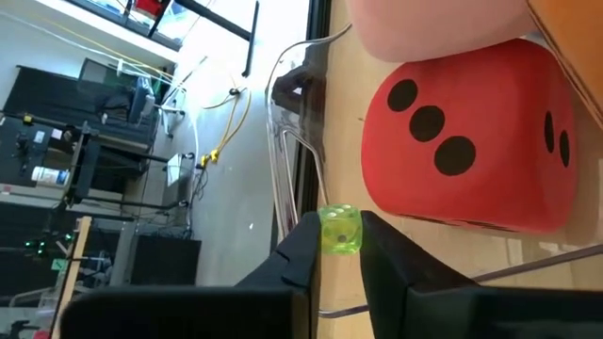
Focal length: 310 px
If you extend the line from the red die at pixel (471, 141) through the tiny yellow-green die at pixel (340, 229) beyond the tiny yellow-green die at pixel (340, 229), does it keep heading left or right horizontally?
Answer:
Left
If you stood where the camera is, facing the same way, which way, left or right, would you turn your head to look straight at the red die at pixel (471, 141)?
Answer:
Right
If the items were listed from top to bottom as they appear in the image, would the tiny yellow-green die at pixel (340, 229) come before the red die at pixel (471, 141)?
Answer:
No
